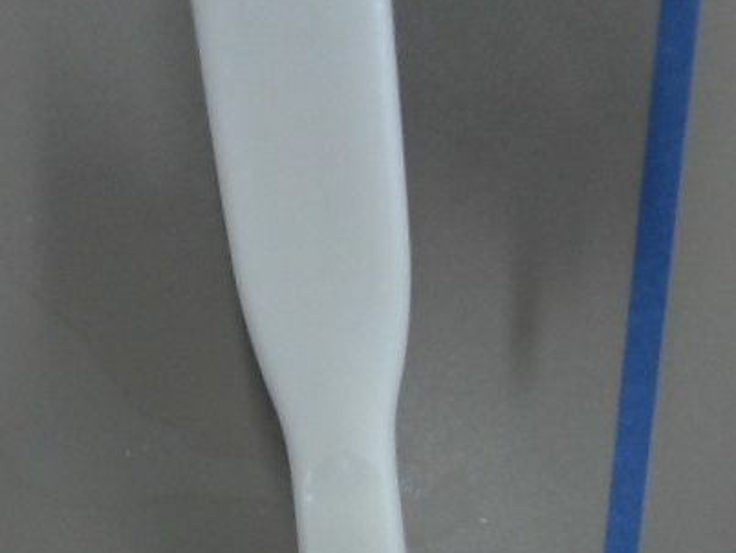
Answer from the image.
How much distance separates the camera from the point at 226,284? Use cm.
Around 23.0 cm.
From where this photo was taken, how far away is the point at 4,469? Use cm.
Around 23.6 cm.
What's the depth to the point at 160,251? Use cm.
Around 22.7 cm.
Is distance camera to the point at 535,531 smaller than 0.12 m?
No.
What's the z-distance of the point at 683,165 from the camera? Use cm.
Around 23.1 cm.
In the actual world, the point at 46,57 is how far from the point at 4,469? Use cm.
Around 11.6 cm.
